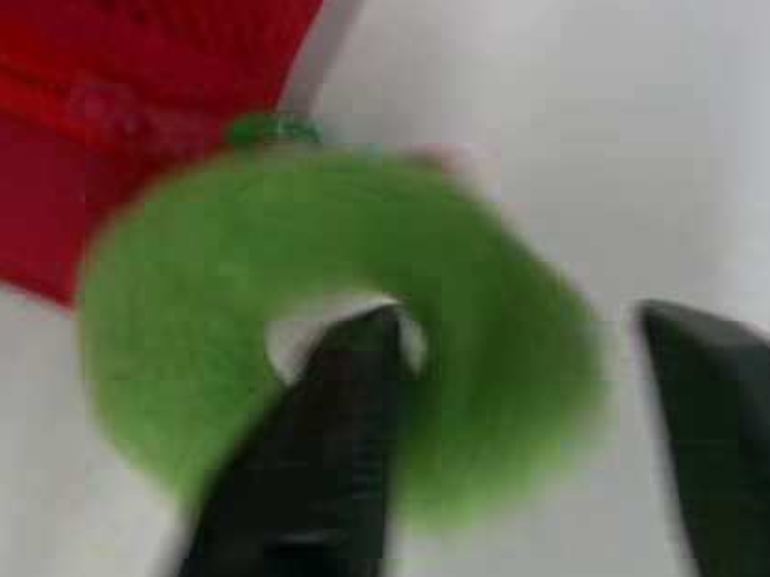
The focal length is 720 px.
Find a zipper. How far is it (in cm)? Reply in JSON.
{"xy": [10, 69], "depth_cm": 12.9}
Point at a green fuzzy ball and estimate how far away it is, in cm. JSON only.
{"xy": [242, 240], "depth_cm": 10.4}
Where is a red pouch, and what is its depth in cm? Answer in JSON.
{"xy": [67, 17], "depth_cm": 13.5}
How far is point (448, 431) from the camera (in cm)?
10.1
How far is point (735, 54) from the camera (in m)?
0.195
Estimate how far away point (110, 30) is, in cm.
13.7
